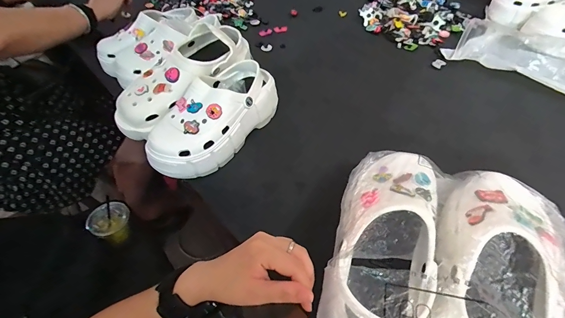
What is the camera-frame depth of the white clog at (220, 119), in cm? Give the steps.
Edge pixels: (161, 174), (265, 69)
True size across the line of sight ~ 24.7 cm
Size in the image = sqrt((265 - 161)**2 + (174 - 69)**2) = 148 px
Focal length ~ 300 px
Distance = focal length * true size / size in the image = 300 * 24.7 / 148 = 50.1 cm
